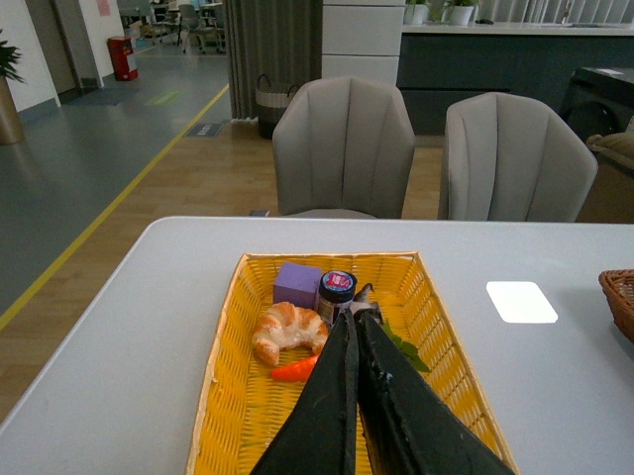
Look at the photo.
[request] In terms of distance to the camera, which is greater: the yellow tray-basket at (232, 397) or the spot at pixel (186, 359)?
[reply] The spot at pixel (186, 359).
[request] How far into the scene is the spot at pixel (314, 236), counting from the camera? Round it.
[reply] About 31 inches.
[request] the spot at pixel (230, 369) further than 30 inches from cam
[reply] No.
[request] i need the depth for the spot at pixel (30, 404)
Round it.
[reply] About 18 inches.
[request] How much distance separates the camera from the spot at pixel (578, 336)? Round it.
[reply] About 22 inches.
